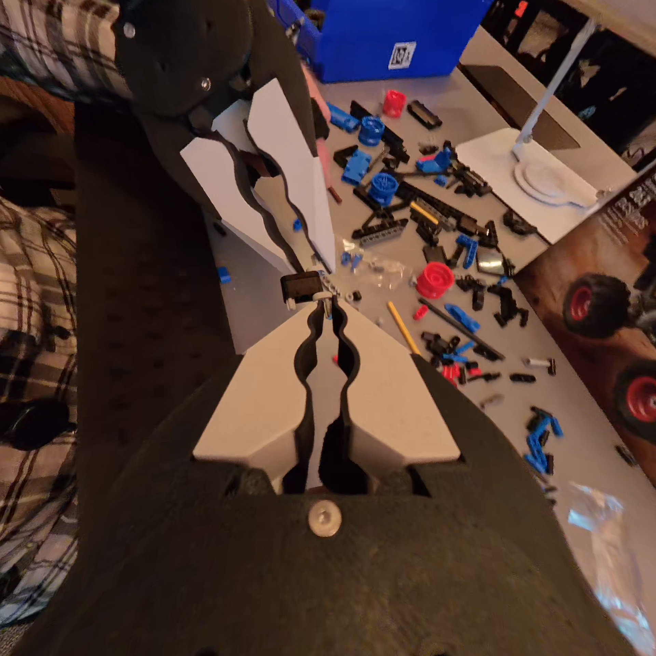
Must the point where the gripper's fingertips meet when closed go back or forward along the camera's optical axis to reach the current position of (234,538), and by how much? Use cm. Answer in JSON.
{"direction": "back", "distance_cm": 10.6}

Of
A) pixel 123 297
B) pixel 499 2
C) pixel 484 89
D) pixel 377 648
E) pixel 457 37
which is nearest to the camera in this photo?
pixel 377 648

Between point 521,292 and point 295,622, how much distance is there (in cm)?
34.9

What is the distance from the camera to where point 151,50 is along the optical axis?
139 mm

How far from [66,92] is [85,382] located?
0.898 ft

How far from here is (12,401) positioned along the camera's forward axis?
0.580 ft

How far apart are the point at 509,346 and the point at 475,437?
0.245m

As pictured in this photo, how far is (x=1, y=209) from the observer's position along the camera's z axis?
222 mm

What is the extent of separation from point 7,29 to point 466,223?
1.435ft

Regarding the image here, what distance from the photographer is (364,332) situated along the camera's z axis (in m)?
0.106

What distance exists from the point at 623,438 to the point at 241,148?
1.260 feet

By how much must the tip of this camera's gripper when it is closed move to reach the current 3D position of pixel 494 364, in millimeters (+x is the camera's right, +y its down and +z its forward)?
(155, 49, 104)

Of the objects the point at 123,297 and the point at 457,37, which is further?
the point at 457,37

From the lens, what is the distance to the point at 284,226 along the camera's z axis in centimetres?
28.7

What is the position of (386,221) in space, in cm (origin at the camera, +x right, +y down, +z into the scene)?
(6.5, -11.7, 30.3)

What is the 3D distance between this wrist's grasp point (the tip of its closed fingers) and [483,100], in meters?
0.566

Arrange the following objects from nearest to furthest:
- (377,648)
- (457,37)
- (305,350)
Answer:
(377,648) → (305,350) → (457,37)

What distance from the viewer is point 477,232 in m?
0.325

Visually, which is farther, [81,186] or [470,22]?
[470,22]

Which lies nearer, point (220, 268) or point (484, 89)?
point (220, 268)

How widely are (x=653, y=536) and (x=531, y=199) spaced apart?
370 millimetres

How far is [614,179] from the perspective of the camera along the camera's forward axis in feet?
1.427

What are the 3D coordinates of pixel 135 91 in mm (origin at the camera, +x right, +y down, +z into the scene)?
(-101, -125, 145)

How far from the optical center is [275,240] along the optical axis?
166mm

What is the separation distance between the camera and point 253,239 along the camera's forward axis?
0.165 m

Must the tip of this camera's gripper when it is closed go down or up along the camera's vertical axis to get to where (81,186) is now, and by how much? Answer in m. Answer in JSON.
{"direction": "up", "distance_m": 0.110}

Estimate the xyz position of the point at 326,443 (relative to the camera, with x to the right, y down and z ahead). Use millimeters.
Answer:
(-1, 86, 203)
